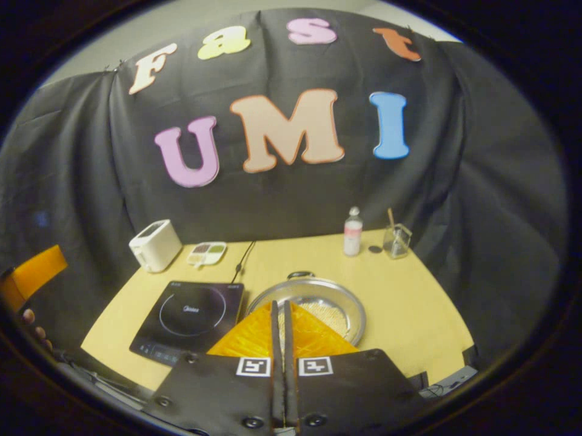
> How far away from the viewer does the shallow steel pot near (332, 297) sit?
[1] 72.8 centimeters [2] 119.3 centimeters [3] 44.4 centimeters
3
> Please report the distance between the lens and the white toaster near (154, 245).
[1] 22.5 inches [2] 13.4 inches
1
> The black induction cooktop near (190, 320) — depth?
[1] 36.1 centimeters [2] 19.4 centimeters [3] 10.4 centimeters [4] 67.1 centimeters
1
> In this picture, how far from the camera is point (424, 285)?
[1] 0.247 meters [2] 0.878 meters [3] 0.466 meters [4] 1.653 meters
3
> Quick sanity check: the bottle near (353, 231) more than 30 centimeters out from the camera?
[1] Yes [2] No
1
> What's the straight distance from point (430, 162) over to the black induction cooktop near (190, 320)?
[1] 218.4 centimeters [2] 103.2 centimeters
2
